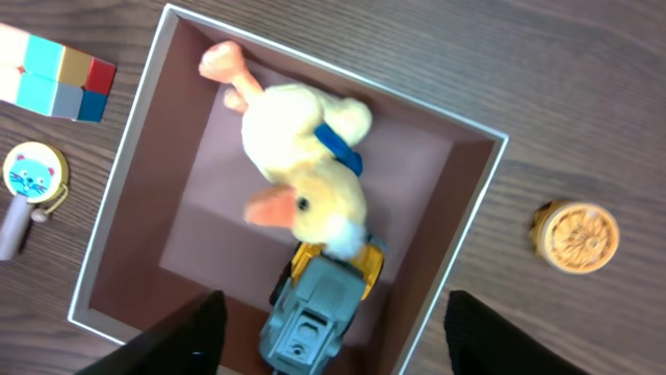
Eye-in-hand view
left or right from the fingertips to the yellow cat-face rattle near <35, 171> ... Left
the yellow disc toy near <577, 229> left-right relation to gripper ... Right
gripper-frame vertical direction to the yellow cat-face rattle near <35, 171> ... Down
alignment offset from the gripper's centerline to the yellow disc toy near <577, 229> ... Right 17.4 cm; down 5.6 cm
